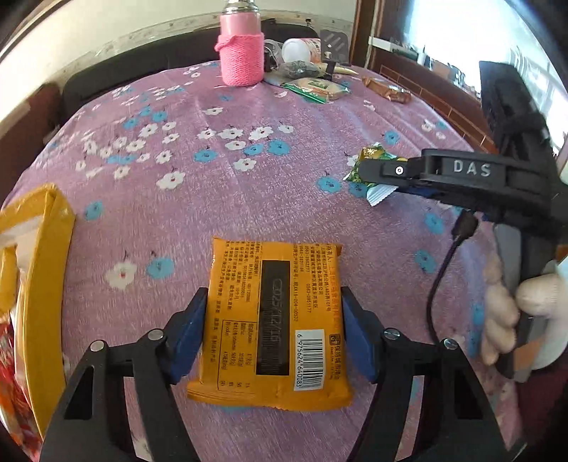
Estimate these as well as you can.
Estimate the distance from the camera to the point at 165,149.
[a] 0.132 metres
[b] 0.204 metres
[b]
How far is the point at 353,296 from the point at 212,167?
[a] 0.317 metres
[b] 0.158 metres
[b]
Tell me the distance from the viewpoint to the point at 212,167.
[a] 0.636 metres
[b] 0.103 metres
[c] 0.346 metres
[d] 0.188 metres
[d]
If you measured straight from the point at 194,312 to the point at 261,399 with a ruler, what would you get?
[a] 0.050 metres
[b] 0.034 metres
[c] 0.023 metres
[a]
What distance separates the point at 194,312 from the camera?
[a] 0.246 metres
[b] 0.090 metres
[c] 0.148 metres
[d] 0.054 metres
[b]
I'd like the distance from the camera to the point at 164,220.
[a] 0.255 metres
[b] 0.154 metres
[b]
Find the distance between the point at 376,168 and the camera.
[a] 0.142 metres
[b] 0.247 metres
[a]
